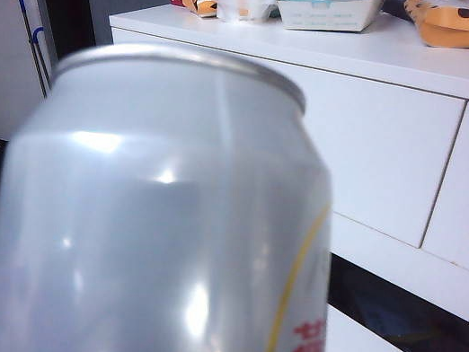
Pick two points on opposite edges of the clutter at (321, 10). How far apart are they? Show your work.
Real size ≈ 12.8 cm
Endpoints: (280, 10), (378, 10)
Apparent size = 378 - 280 = 98 px
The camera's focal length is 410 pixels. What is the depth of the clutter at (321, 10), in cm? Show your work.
Depth = focal length × real size / apparent size = 410 × 12.8 / 98 = 53.6 cm
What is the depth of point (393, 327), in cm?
57.2
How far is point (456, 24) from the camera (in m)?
0.449
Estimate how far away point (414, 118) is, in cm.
43.3
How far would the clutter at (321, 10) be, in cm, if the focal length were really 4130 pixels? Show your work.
Depth = focal length × real size / apparent size = 4130 × 12.8 / 98 = 539.4 cm
